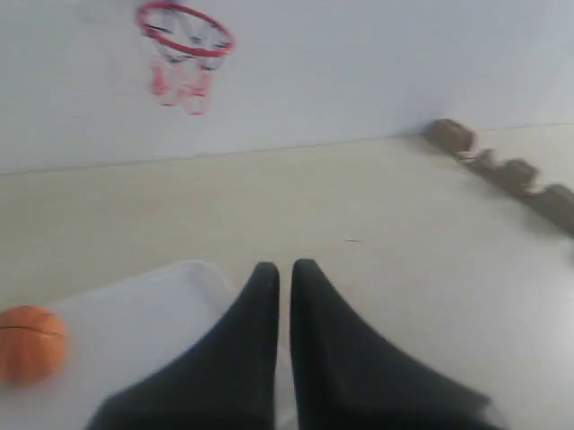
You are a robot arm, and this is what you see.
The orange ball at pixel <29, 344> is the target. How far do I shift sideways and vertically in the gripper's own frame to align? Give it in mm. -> Move 198 mm left and 156 mm down.
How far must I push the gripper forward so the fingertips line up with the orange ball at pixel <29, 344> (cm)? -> Close to 18.0 cm.
